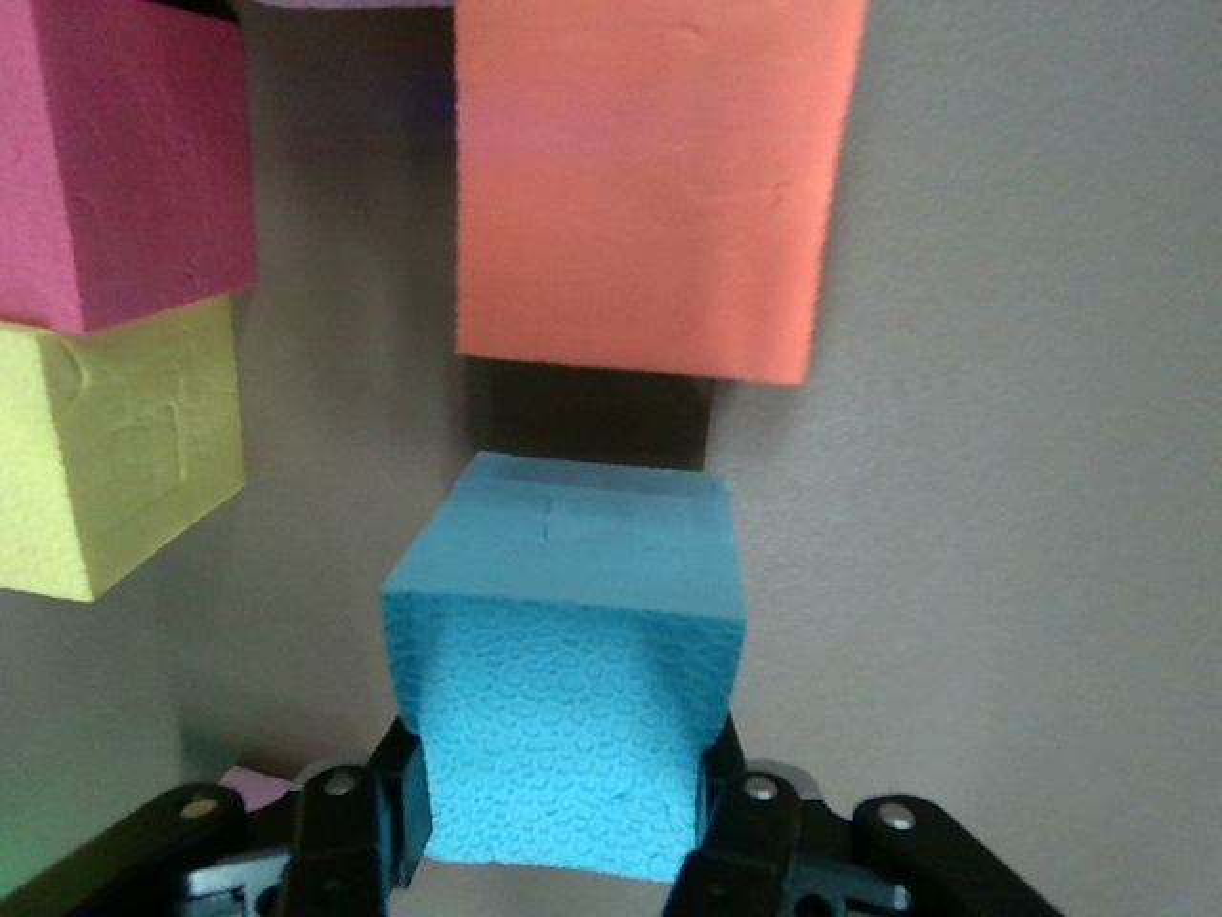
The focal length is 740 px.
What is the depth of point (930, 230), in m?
0.168
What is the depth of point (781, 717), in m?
0.225
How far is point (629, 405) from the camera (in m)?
0.192
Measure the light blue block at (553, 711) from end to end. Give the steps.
True size ≈ 8.1 cm
Edge pixels: (539, 864), (577, 463)
Size in the image = √((577 - 539)² + (864 - 463)²) = 403 px
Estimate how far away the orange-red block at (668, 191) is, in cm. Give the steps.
True size ≈ 5.9 cm
Edge pixels: (461, 191), (831, 191)
Size in the image = 831 - 461 = 370 px
Distance from the camera = focal length · true size / size in the image = 740 · 5.9 / 370 = 11.8 cm
